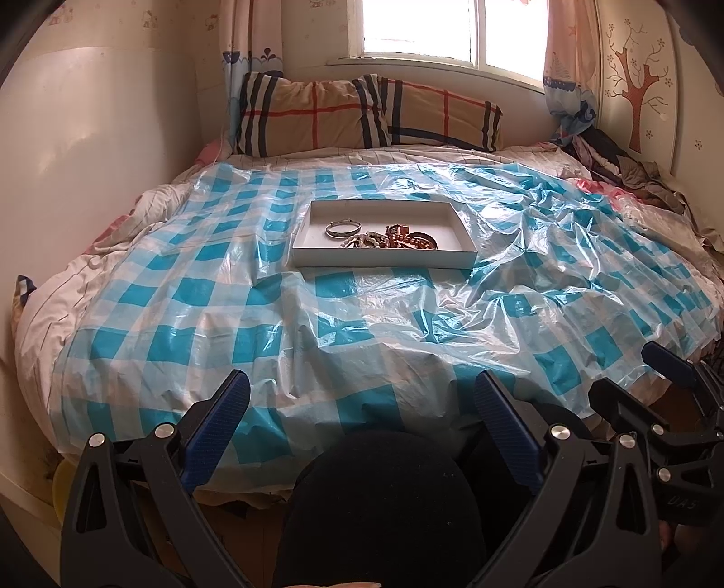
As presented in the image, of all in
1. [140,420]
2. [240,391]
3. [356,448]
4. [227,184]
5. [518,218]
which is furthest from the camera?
[227,184]

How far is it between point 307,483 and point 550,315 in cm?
33.4

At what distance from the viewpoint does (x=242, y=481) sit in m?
0.211

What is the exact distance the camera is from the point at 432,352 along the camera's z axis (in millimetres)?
244

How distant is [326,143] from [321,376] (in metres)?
1.011

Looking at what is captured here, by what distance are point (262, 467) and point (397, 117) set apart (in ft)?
4.059

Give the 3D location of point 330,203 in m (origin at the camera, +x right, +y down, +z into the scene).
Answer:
(-0.060, -0.186, 0.544)

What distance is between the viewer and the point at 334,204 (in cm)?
54.6

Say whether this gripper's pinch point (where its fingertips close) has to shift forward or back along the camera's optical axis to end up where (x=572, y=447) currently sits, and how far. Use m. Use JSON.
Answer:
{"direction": "back", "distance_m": 0.078}

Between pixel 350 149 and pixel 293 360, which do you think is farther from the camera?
pixel 350 149

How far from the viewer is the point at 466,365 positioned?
0.229 m

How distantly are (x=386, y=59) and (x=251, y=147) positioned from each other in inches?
29.28

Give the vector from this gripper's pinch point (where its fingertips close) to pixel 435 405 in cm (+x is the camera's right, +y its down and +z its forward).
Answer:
(6.5, 5.9, 8.8)

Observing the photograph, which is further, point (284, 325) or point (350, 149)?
point (350, 149)

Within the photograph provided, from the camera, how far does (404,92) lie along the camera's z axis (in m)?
0.961

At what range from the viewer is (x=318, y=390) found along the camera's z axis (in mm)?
243

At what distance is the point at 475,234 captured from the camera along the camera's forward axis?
0.484 m

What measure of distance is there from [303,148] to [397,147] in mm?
381

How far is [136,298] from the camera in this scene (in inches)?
12.94

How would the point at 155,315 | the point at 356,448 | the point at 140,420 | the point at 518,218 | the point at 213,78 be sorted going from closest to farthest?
the point at 356,448, the point at 140,420, the point at 155,315, the point at 518,218, the point at 213,78

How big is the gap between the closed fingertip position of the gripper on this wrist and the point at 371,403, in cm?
10.8

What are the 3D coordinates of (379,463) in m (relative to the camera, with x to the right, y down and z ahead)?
(0.013, 0.108, 0.155)

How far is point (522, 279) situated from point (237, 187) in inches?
31.24

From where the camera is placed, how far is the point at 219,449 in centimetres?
7.5

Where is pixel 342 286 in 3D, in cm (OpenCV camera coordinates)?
(-2.4, -1.1, 38.8)

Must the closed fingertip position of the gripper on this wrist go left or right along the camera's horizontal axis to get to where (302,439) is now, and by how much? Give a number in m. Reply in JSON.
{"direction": "left", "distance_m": 0.051}

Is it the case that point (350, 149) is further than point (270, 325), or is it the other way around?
point (350, 149)
